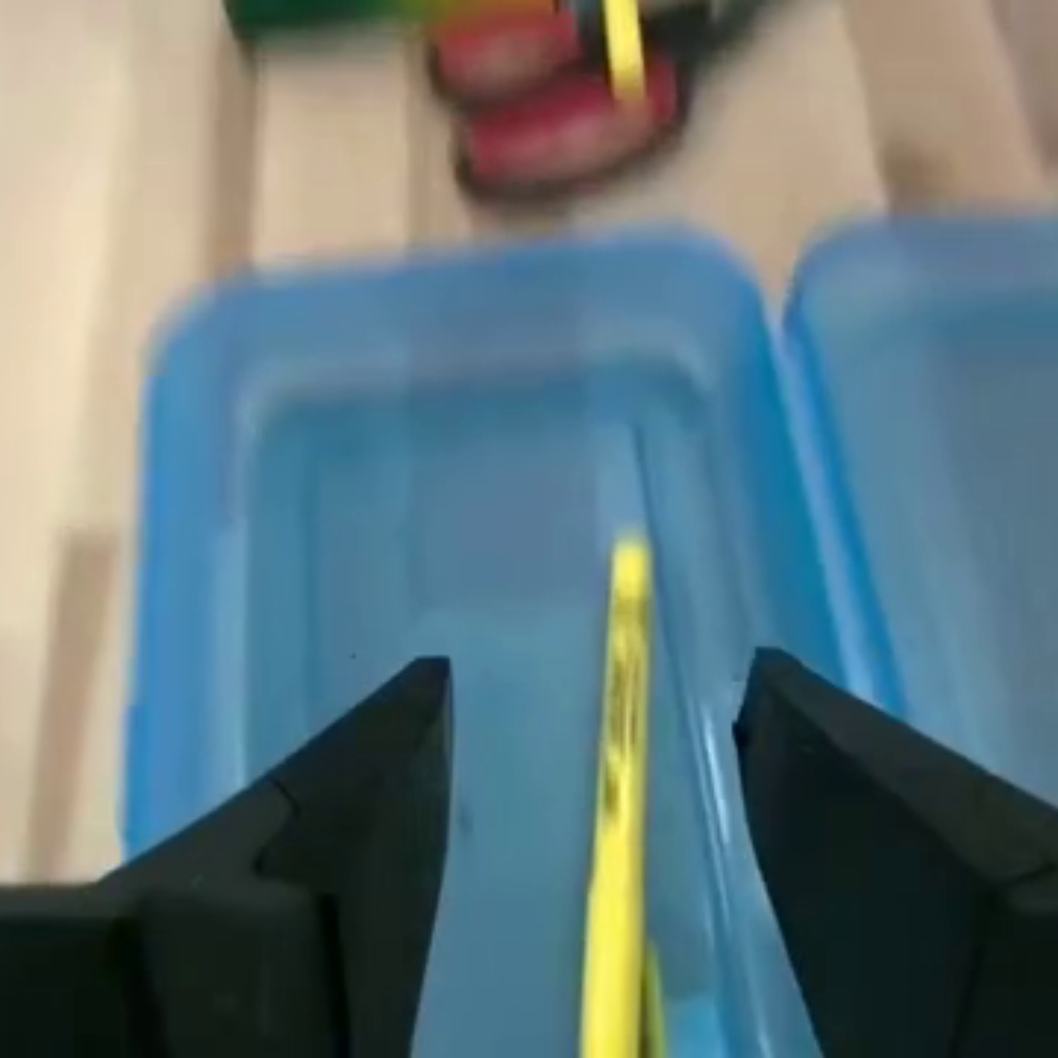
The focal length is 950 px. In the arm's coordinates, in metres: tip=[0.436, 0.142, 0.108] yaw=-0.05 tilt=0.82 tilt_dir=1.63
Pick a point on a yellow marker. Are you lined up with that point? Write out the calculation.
Yellow marker: at (618, 771)
Going straight down, the gripper lands at: (612, 830)
Offset right in the picture ≈ 0.002 m
Offset up in the picture ≈ 0.012 m
Picture right, in the arm's axes = (cos(yaw), sin(yaw)) = (cos(-0.05), sin(-0.05)) = (0.999, -0.050)
Picture up, in the arm's axes = (-sin(yaw), cos(yaw)) = (0.050, 0.999)
Move = offset right × picture right + offset up × picture up = 0.002 × (0.999, -0.050) + 0.012 × (0.050, 0.999) = (0.003, 0.012) m
Target = tip + move = (0.436, 0.142) + (0.003, 0.012) = (0.439, 0.154) m
Distance to move = √(0.003² + 0.012²) = 0.012 m
Lined up (within 0.02 m)? 0.012 < 0.02, so yes
